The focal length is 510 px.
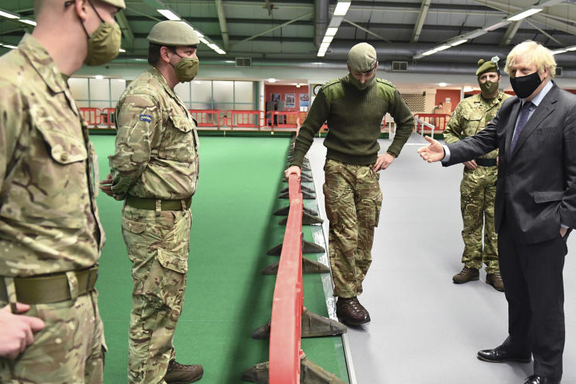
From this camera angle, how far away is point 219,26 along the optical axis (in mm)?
24411

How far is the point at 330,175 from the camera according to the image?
142 inches

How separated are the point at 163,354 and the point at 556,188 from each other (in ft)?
7.28

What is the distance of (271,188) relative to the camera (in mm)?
9305

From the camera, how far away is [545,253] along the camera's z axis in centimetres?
270

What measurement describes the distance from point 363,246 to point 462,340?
0.95 meters

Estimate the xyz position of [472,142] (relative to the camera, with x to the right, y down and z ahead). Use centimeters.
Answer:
(123, -33, 335)

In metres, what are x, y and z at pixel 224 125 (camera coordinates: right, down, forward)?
(-2.95, -3.10, 24.12)

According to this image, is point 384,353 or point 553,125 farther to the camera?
point 384,353

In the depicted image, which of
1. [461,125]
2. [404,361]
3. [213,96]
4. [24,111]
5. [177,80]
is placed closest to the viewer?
[24,111]

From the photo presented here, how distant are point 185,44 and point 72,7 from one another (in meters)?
1.09

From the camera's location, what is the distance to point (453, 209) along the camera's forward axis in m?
7.47

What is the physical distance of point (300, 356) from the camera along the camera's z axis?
267cm

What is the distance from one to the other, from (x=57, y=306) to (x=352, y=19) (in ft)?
75.8

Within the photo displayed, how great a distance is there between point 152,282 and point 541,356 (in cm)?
213

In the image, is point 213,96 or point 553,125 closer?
point 553,125

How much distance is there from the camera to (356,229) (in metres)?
3.61

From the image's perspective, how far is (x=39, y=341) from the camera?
132 cm

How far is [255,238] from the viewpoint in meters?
5.98

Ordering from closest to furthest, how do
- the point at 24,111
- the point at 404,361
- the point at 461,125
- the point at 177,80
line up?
the point at 24,111
the point at 177,80
the point at 404,361
the point at 461,125

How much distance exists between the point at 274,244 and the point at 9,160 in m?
4.53

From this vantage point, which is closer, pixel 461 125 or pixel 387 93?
pixel 387 93

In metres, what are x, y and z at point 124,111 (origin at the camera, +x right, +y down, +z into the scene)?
(-0.73, -0.36, 2.34)
